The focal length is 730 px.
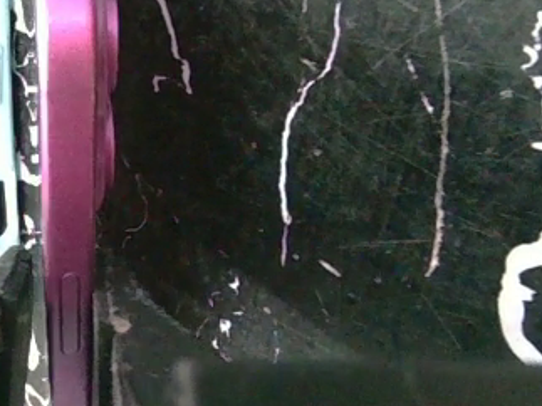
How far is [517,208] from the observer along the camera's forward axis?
0.389 ft

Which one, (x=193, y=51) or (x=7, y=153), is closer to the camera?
(x=193, y=51)

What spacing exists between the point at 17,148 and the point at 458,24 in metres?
0.117

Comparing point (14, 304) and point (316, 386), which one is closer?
point (316, 386)

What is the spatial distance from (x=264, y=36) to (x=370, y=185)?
0.031 meters

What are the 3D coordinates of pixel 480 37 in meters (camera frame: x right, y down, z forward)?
(0.028, -0.023, 0.110)

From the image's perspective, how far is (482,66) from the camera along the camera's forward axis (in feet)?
0.366

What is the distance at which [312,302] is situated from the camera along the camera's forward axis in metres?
0.150

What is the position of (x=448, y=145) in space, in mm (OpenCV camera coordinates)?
(26, -9, 120)

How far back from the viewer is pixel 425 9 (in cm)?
11.2

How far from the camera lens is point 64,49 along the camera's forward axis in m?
0.096

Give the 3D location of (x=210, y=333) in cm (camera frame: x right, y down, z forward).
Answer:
(-1.5, 3.0, 17.3)

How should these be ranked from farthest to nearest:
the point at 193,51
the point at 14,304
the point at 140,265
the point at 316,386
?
the point at 140,265, the point at 193,51, the point at 14,304, the point at 316,386

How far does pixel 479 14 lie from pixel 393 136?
24 mm

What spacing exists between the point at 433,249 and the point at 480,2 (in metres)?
0.041

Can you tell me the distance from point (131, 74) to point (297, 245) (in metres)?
0.049

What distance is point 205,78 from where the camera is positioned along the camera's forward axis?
14.0cm

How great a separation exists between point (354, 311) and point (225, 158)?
0.038 m

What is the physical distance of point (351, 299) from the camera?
0.474 ft

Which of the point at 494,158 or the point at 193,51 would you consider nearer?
the point at 494,158

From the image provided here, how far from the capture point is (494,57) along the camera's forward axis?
110mm

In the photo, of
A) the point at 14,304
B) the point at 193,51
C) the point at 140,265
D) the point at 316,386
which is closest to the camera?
the point at 316,386

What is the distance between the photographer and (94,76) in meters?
0.100
